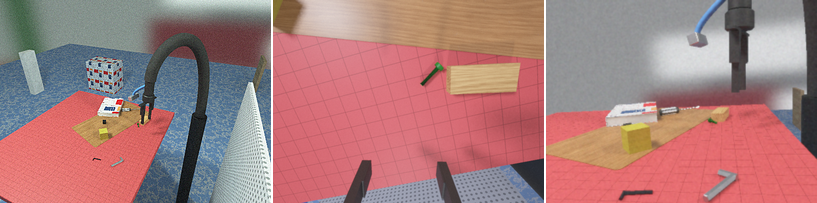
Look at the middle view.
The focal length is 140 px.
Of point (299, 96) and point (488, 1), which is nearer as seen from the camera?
point (488, 1)

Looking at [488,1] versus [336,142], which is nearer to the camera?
[488,1]

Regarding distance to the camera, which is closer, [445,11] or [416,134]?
[445,11]

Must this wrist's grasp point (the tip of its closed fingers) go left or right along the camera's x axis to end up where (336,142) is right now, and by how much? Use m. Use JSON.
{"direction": "left", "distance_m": 0.101}

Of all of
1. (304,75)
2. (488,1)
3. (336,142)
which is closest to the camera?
(488,1)

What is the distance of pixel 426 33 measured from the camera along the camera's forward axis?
6.48 inches

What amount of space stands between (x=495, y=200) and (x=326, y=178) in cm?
56.8

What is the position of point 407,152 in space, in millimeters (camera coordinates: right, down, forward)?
(-2, 74, 208)

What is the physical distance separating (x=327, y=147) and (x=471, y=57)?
0.762 feet

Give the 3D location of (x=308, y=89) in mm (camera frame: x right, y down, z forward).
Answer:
(-132, -16, 188)

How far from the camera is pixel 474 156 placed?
20.6cm

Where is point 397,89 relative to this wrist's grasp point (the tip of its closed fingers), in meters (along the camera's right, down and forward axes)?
(-0.011, -0.070, 0.066)

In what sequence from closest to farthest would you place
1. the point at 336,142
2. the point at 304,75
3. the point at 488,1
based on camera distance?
1. the point at 488,1
2. the point at 304,75
3. the point at 336,142

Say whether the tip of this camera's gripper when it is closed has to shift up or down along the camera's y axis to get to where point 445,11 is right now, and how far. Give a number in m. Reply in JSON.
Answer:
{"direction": "up", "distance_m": 0.155}

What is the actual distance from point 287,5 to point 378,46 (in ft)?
0.362

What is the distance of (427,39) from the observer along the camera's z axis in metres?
0.166

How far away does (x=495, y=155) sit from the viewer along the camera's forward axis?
205 millimetres

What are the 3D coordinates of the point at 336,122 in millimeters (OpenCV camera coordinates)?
(-101, 29, 199)

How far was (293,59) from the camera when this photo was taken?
179 mm

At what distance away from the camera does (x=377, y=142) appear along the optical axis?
205 mm

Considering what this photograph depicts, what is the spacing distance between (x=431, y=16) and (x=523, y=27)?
104 mm

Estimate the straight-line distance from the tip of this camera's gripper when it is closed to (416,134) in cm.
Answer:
8.3

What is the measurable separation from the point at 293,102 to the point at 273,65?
51 mm

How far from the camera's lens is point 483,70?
0.506 ft

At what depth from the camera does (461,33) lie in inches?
6.44

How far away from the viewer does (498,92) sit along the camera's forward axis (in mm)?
181

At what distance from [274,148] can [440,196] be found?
57.8 cm
